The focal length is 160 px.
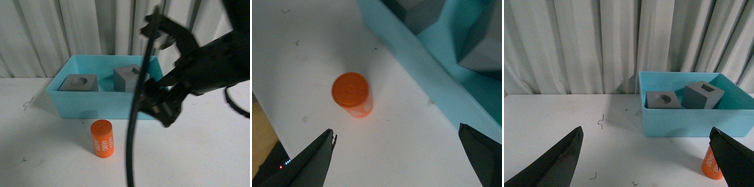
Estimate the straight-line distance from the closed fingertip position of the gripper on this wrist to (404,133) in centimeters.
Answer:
16.1

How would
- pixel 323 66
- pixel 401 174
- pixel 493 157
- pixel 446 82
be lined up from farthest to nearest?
pixel 323 66
pixel 401 174
pixel 446 82
pixel 493 157

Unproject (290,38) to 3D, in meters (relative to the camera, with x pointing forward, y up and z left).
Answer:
(0.297, 0.109, 0.168)

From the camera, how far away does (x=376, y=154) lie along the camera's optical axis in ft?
0.801

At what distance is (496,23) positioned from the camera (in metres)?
0.203

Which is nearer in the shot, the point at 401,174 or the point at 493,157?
the point at 493,157

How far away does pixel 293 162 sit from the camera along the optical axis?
0.235 ft

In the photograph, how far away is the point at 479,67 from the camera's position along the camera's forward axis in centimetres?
24.9

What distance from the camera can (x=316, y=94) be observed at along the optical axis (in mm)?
265

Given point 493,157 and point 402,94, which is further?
point 402,94

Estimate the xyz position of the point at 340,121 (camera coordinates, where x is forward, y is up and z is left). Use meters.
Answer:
(0.256, -0.043, 0.060)

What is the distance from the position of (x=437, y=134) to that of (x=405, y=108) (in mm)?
65

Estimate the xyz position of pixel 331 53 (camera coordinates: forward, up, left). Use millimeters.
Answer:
(286, 77, 84)

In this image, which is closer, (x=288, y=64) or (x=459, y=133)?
(x=459, y=133)

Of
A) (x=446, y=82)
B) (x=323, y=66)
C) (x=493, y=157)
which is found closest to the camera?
(x=493, y=157)

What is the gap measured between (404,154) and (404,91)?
0.338 feet

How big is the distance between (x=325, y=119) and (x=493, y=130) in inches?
8.89

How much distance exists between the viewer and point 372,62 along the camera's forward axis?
28.4cm

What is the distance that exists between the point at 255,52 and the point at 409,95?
296 mm

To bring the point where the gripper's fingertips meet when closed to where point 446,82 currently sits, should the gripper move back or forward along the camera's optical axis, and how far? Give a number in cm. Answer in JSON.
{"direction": "forward", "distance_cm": 7.7}

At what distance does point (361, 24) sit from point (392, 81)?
5.09 inches

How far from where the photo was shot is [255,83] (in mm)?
273

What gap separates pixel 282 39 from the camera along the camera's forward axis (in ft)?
0.974

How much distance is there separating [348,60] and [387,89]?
88 mm

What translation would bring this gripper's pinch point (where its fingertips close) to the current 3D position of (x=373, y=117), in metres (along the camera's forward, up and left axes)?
(0.161, -0.015, 0.014)

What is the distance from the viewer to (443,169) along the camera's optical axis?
23.4cm

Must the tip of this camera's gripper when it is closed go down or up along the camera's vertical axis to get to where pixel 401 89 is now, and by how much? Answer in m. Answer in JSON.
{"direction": "up", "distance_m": 0.034}
